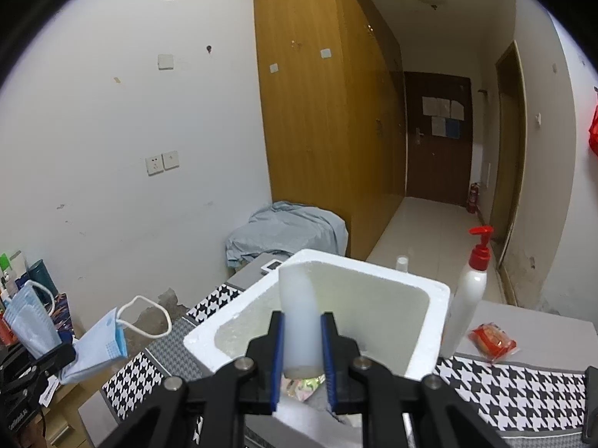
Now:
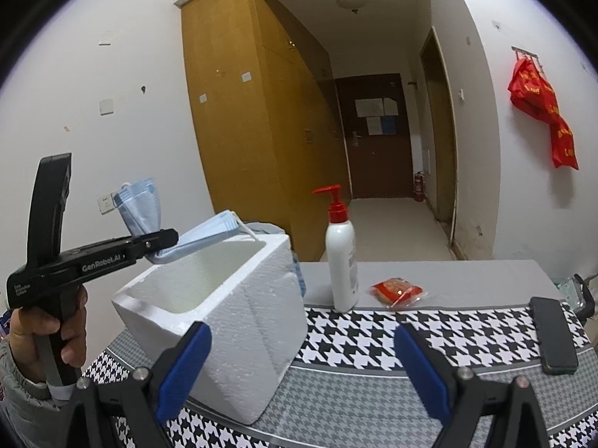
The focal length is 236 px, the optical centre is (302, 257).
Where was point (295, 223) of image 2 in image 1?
[356, 217]
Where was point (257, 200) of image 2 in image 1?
[320, 185]
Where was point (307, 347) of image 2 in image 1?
hidden
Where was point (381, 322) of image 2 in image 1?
[480, 374]
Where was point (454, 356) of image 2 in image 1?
[531, 418]
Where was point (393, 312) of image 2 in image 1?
[489, 364]
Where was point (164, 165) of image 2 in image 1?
[225, 132]
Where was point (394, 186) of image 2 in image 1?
[449, 192]
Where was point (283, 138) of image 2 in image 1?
[357, 125]
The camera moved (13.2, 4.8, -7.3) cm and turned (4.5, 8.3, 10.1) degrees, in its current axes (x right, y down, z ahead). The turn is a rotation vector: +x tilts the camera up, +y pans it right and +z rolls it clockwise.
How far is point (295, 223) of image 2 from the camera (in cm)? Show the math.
Match in image 1: (356, 217)
Lens distortion: small
Without the rotation = (356, 217) rotated by (-4.5, -8.3, -10.1) degrees = (315, 231)
Parallax in x = 315 − 295 = 20 px
Pixels from centre = 315 − 302 = 13 px
Depth = (focal length × move right − pixels from centre × move ahead) ÷ parallax = (236 × 13.2 − 13 × (-7.3)) ÷ 20 = (3115.2 − (-94.9)) ÷ 20 = 3210.1 ÷ 20 = 160.5 cm
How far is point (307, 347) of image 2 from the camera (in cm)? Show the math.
Match in image 1: hidden, so can't triangulate
Depth ≈ 32.5 cm
